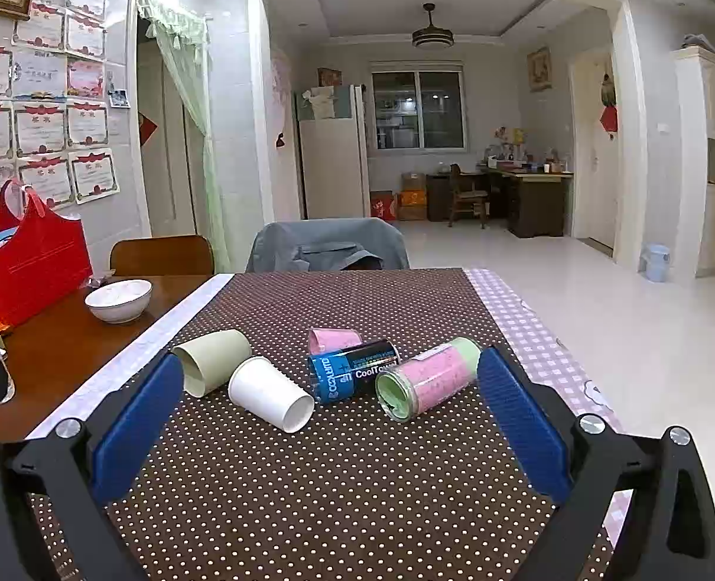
> Estimate depth: pixel [581, 240]. No need to be exact.
3.6 metres.
> Is pixel [442, 188] nearer the camera than pixel [282, 311], or is it the reverse?
Pixel [282, 311].
> what depth is pixel [198, 72] at
No need to be exact.
1.9 metres.
> between pixel [148, 101] and pixel [73, 96] which is further from camera
Pixel [148, 101].
> Between pixel [581, 188] and pixel [198, 72], what's the distance? No need to be exact.
3.9 metres.
